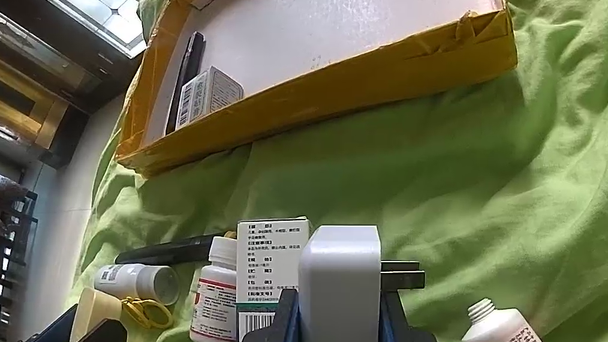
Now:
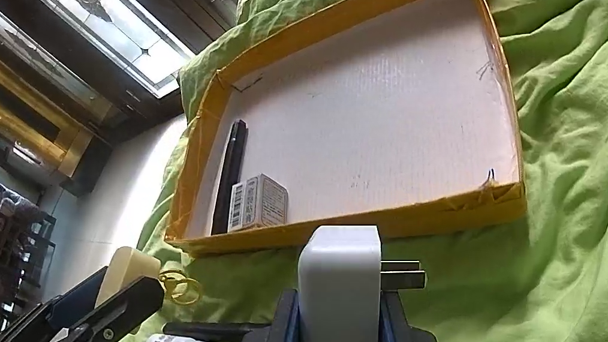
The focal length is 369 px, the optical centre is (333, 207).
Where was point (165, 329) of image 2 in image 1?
[117, 260]
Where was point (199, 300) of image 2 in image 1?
[152, 221]
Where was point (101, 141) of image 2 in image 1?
[76, 110]
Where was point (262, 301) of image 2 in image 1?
[215, 210]
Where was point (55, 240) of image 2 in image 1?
[37, 215]
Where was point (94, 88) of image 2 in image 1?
[66, 55]
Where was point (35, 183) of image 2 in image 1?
[16, 163]
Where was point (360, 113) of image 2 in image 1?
[320, 0]
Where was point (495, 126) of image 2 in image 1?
out of view
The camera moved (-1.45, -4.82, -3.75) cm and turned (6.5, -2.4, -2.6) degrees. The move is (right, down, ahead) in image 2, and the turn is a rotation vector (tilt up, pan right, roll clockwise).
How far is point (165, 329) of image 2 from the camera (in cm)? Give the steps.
Match in image 1: (117, 260)
Lens distortion: too large to triangulate
Estimated depth ≈ 30.9 cm
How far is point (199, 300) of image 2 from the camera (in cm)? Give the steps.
Match in image 1: (152, 221)
Lens distortion: too large to triangulate
Estimated depth ≈ 30.8 cm
